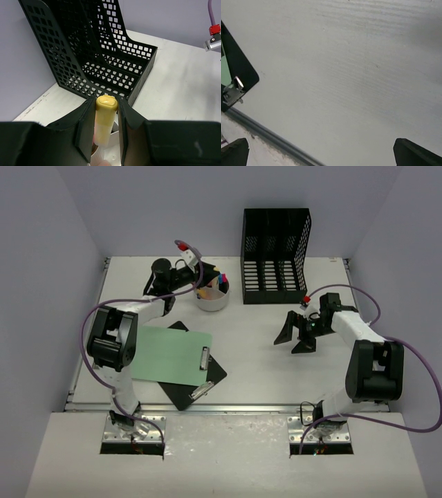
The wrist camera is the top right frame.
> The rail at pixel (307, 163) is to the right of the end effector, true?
no
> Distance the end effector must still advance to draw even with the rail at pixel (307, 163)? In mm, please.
107mm
